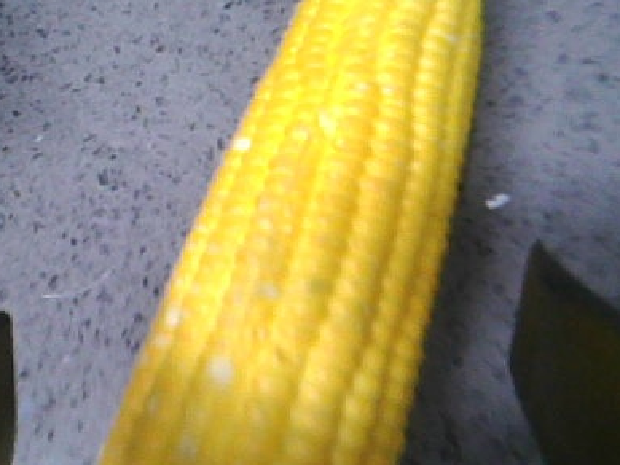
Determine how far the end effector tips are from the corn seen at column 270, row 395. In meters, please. 0.019
